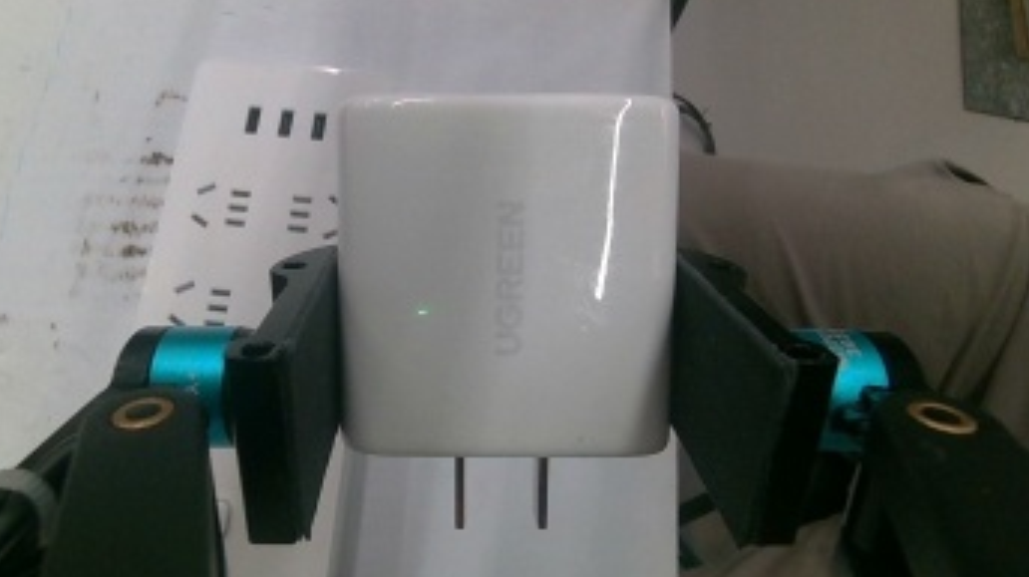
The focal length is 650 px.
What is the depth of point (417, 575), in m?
0.249
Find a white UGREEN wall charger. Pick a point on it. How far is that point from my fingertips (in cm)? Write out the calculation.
Where the fingertips would meet: pixel (498, 332), depth ≈ 11.4 cm
White UGREEN wall charger: pixel (507, 210), depth ≈ 9.2 cm
Forward = object depth − fingertip depth = 9.2 − 11.4 = -2.2 cm
Right of the fingertips ≈ -0.1 cm
Down from the fingertips ≈ -1.9 cm
Distance = √(forward² + right² + down²) = √((-2.2)² + (-0.1)² + (-1.9)²) = 2.9 cm
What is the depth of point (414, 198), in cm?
9.2
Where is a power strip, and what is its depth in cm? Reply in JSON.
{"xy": [249, 192], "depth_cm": 26.2}
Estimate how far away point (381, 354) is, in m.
0.096
